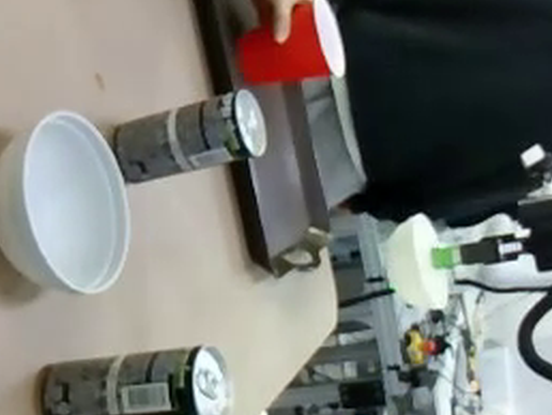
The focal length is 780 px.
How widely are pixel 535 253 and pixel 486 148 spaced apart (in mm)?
290

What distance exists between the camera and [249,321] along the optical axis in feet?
2.60

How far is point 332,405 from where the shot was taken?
2.82 m

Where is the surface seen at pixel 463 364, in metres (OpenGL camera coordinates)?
(0.714, -0.580, -2.833)

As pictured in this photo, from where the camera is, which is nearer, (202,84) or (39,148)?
(39,148)

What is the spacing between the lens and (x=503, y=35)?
1.07m

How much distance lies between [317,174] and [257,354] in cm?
30.8

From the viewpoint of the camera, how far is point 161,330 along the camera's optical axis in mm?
618

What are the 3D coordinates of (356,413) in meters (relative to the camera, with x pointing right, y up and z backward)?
(0.307, -0.756, -2.793)

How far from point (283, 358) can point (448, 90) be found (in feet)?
1.55

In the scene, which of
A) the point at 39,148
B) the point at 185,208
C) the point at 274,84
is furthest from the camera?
the point at 274,84

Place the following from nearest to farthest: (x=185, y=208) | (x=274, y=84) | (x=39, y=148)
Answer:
(x=39, y=148), (x=185, y=208), (x=274, y=84)

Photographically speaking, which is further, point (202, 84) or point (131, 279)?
point (202, 84)

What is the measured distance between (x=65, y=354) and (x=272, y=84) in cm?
51.5

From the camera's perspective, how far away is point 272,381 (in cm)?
82.7

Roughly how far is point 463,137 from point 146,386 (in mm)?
795

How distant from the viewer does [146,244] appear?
623mm

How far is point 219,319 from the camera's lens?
728 mm

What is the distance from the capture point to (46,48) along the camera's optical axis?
1.764 ft

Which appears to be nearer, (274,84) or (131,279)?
(131,279)

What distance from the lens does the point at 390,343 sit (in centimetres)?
269.6

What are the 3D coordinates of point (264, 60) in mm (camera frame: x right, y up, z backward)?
(-11, 163, -855)

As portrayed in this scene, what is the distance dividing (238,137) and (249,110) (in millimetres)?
26
